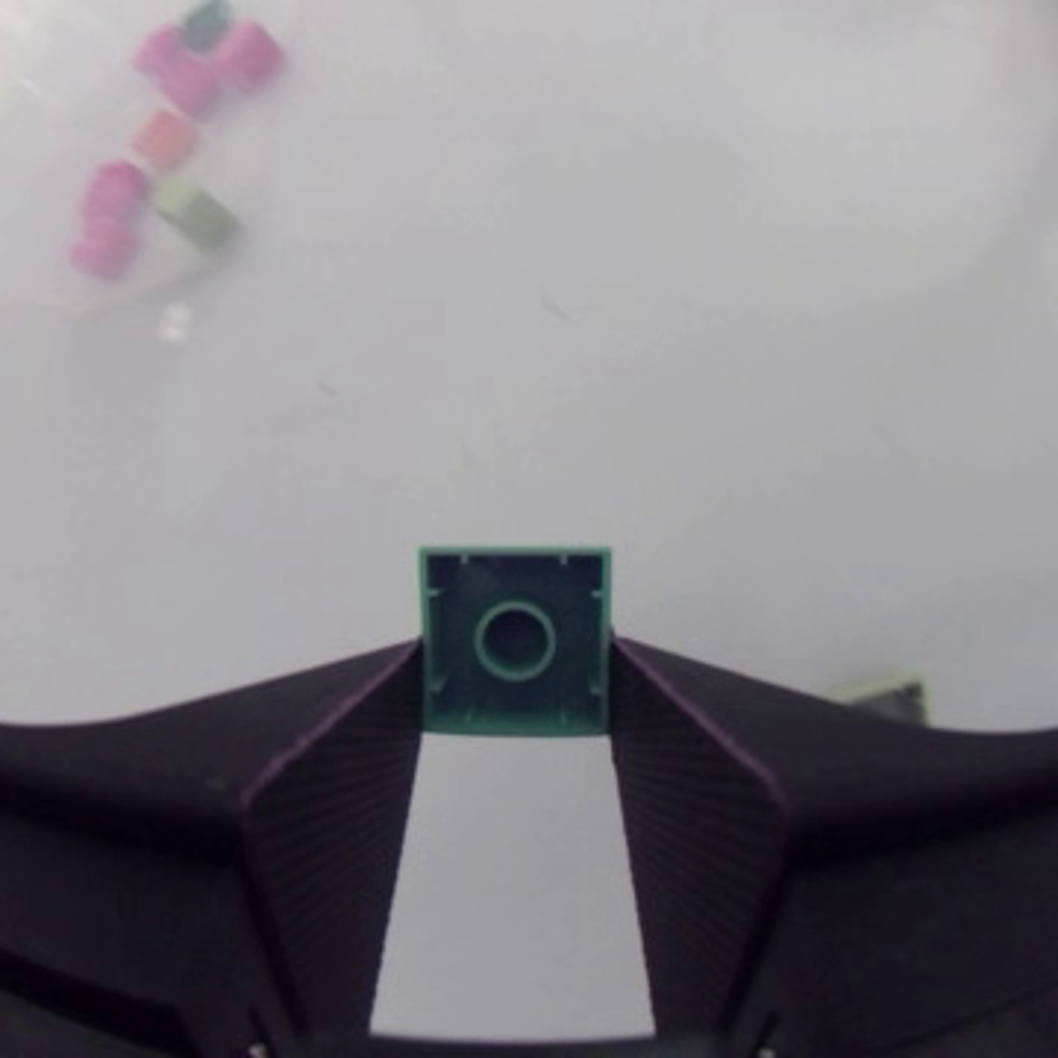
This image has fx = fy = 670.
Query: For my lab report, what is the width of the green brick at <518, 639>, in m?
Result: 0.031 meters
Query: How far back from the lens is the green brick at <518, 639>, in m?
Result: 0.107 meters
